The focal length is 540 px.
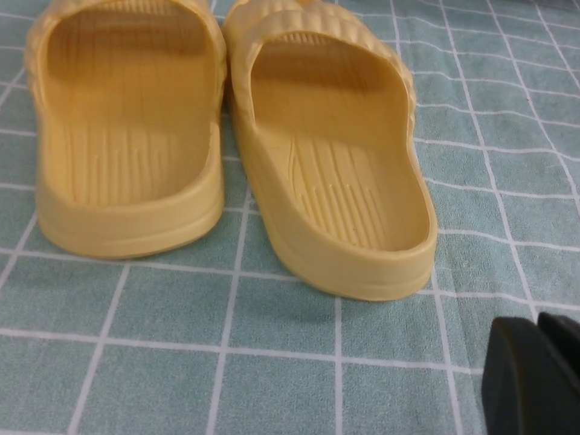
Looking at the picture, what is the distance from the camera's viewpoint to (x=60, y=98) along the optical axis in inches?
11.52

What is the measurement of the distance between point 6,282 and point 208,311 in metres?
0.082

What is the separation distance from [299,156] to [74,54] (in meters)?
0.150

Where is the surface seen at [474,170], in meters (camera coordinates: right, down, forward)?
(0.109, -0.028, 0.317)

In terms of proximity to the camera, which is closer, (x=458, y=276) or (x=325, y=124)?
(x=458, y=276)

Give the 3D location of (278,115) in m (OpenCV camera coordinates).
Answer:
(-0.007, -0.058, 0.313)

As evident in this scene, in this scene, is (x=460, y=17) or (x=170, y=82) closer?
(x=170, y=82)

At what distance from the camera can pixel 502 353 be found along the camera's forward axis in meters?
0.105

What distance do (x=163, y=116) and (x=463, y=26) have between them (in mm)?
278

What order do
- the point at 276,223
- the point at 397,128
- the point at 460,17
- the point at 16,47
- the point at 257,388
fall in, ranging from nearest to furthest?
the point at 257,388 < the point at 276,223 < the point at 397,128 < the point at 16,47 < the point at 460,17

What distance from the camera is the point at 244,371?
0.214m

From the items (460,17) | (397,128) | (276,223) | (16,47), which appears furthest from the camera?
(460,17)

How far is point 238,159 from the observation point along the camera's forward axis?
299 mm

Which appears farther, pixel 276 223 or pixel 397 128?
pixel 397 128

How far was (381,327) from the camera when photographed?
9.25 inches

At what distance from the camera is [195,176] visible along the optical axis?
0.259 meters

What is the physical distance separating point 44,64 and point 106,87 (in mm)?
37

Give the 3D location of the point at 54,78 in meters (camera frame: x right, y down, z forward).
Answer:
(-0.123, -0.073, 0.296)

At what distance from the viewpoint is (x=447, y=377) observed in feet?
0.727

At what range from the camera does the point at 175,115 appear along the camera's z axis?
297 mm

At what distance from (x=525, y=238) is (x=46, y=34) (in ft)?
0.854

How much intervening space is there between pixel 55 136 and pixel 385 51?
168 millimetres

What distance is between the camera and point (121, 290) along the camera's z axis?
0.769 feet
